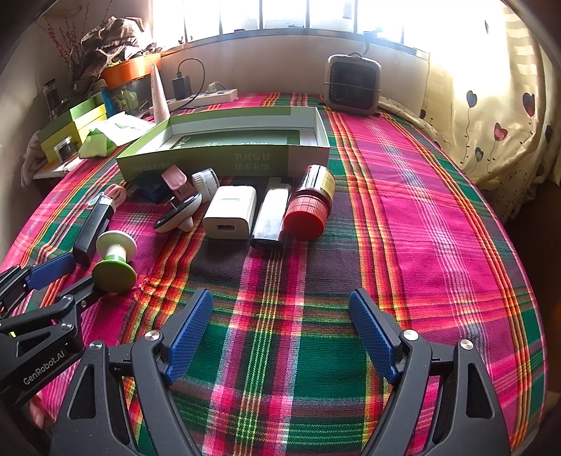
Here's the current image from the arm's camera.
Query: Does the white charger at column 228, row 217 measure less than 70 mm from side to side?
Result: yes
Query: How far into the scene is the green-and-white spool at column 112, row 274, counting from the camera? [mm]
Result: 106 mm
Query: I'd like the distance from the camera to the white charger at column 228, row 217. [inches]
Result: 5.5 in
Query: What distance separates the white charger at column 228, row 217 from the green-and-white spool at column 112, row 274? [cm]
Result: 8.9 cm
